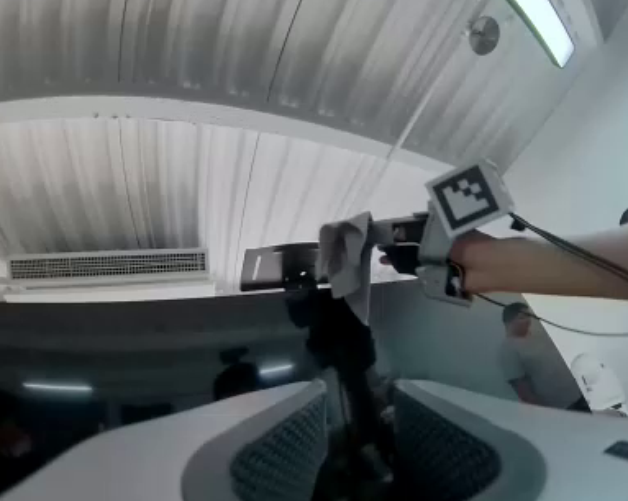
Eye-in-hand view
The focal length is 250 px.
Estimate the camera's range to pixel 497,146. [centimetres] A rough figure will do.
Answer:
I'd say 206 centimetres.
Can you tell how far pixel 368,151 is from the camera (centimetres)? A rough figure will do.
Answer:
156 centimetres, roughly.
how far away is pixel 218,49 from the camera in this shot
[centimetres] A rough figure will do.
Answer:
Maybe 104 centimetres.
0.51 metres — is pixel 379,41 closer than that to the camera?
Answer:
No
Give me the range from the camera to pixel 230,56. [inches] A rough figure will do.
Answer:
43 inches from the camera.
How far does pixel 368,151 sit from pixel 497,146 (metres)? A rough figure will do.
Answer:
roughly 1.70 metres
